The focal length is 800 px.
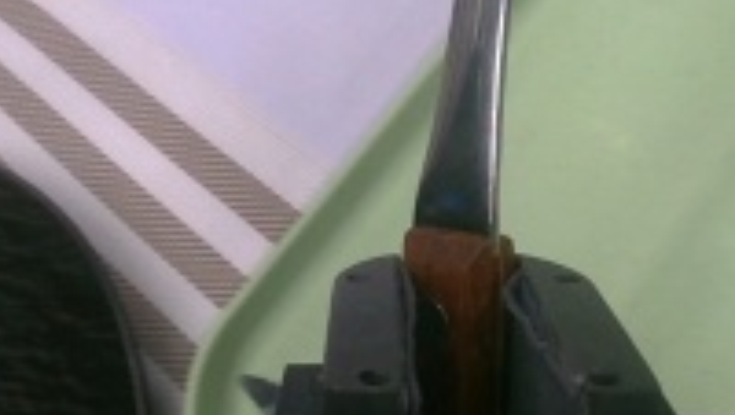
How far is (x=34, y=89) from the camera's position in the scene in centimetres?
26.0

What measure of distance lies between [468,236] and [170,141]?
0.155m

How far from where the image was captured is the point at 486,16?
0.103 meters

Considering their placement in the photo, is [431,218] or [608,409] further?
[431,218]

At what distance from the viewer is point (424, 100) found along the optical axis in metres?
0.205

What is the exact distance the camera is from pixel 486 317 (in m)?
0.096

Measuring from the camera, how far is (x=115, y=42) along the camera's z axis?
0.257m

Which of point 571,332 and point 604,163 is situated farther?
point 604,163

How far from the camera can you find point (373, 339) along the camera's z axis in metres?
0.083

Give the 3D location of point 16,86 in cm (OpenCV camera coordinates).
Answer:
(-11.3, -3.9, 26.3)

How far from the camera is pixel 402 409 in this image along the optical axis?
0.242ft

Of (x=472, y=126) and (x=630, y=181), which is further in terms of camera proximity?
(x=630, y=181)

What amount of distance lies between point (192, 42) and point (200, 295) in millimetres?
80

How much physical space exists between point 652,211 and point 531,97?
0.042 metres

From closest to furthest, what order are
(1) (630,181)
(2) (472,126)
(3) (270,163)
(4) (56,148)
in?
1. (2) (472,126)
2. (1) (630,181)
3. (3) (270,163)
4. (4) (56,148)

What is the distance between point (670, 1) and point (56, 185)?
0.592ft

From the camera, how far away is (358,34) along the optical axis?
0.757 feet

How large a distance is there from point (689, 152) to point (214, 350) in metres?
0.124

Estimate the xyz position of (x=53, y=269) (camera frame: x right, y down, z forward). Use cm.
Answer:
(-8.3, 1.7, 21.0)

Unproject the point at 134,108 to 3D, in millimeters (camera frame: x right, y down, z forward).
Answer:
(-71, -30, 246)

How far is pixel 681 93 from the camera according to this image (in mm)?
194

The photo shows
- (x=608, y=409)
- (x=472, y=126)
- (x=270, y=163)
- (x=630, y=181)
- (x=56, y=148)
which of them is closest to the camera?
(x=608, y=409)

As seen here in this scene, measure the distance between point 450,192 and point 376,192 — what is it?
10.0cm
